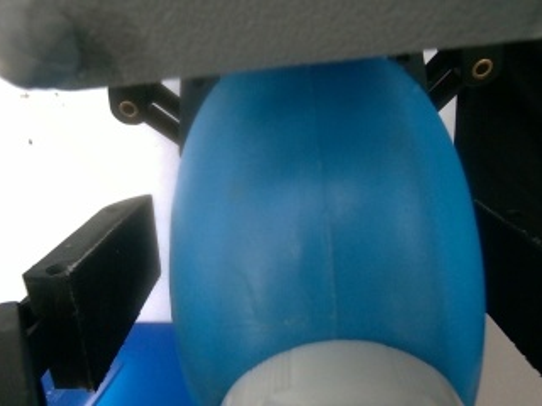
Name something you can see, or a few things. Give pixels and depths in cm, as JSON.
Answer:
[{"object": "bulb", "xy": [320, 220], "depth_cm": 6.3}]

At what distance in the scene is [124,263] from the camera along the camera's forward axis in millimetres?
87

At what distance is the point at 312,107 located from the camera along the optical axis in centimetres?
6.7

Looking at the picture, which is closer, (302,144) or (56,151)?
(302,144)

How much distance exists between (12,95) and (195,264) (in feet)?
0.856

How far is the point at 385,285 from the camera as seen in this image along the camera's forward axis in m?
0.062

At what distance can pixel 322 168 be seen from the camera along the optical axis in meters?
0.064

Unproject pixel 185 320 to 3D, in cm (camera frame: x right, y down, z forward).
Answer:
(-1.7, 2.3, 7.1)

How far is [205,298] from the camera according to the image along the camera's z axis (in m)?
0.067

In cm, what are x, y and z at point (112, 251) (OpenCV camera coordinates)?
(-3.5, 1.1, 8.1)

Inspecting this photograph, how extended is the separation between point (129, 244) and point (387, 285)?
0.060 meters

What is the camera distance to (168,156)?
0.845ft

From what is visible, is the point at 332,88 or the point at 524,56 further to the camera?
the point at 524,56

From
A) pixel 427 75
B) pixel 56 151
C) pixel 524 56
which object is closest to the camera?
pixel 427 75

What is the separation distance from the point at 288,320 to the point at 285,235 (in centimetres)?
1.5

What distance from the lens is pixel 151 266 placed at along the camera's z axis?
0.330ft

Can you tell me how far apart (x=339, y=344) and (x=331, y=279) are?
0.034 ft

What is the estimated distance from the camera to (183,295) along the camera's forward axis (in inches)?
2.81
